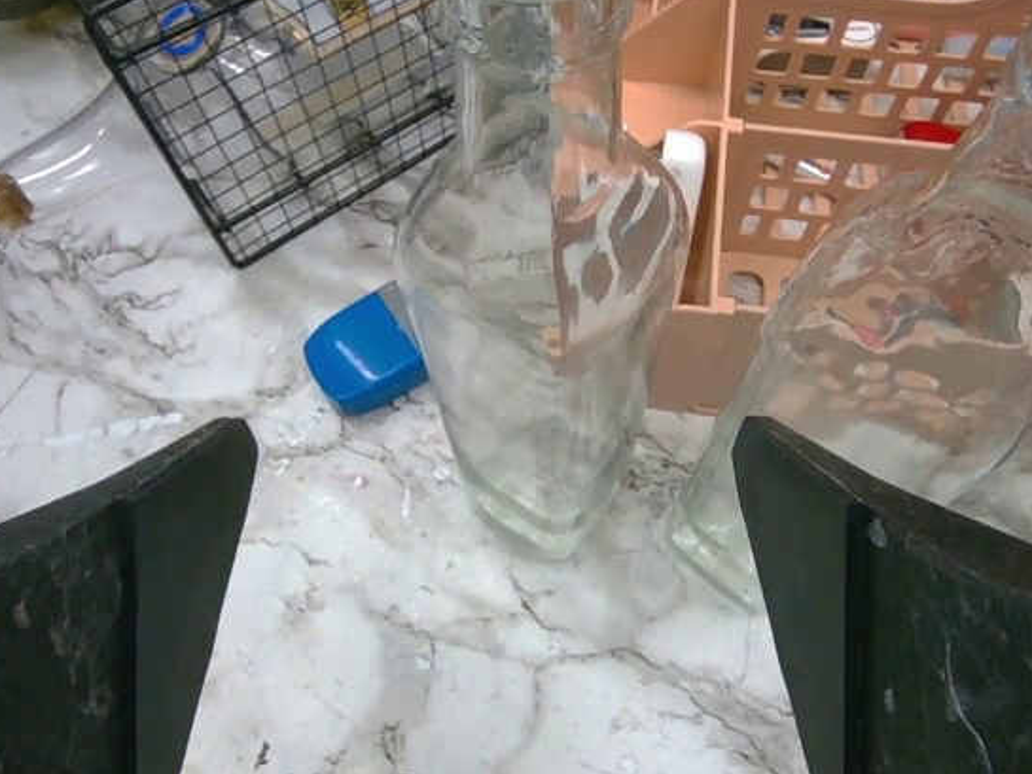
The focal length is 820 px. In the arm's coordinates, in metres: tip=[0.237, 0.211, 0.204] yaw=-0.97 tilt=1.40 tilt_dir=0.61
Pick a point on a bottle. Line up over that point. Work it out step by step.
Bottle: at (930, 320)
Where the gripper would land: (526, 629)
Error right in the picture: about 0.079 m
Error up in the picture: about 0.018 m
Picture right, in the arm's axes = (cos(yaw), sin(yaw)) = (cos(-0.97), sin(-0.97)) = (0.565, -0.825)
Picture up, in the arm's axes = (-sin(yaw), cos(yaw)) = (0.825, 0.565)
Move = error right * picture right + error up * picture up = 0.079 * (0.565, -0.825) + 0.018 * (0.825, 0.565) = (0.059, -0.055) m
Target = tip + move = (0.237, 0.211) + (0.059, -0.055) = (0.296, 0.156) m
Length of the move = sqrt(0.059^2 + (-0.055)^2) = 0.081 m
Lined up before the move (within 0.02 m)? 0.081 >= 0.02, so no
